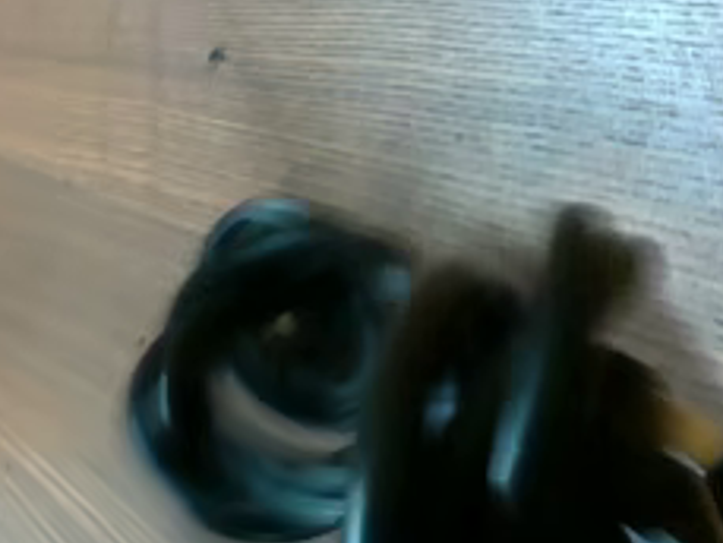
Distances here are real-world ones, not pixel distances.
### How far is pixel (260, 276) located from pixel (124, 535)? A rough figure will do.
approximately 17 cm

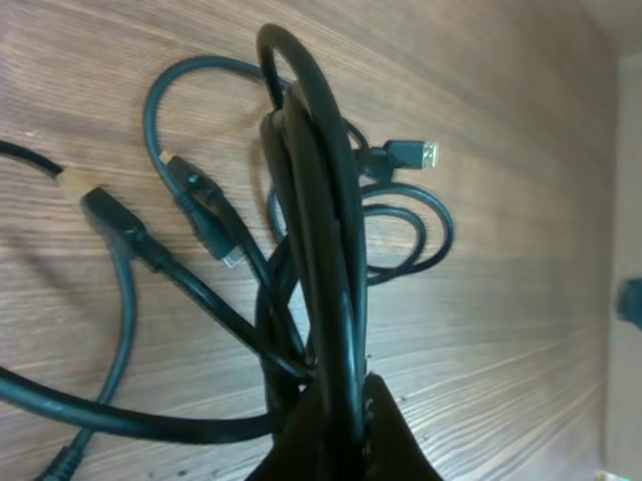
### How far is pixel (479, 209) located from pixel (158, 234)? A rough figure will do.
approximately 32 cm

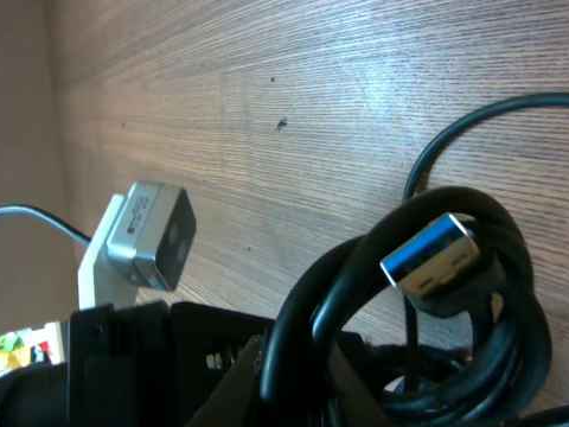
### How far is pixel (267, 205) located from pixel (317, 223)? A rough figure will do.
approximately 6 cm

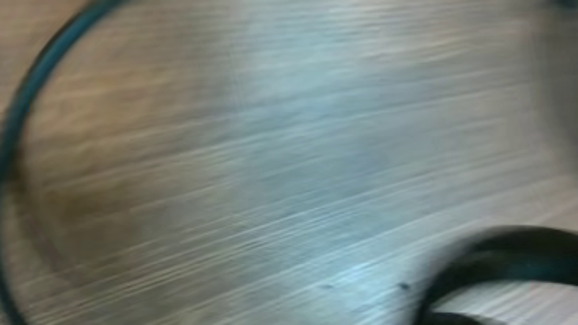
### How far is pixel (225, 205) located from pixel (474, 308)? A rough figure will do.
approximately 21 cm

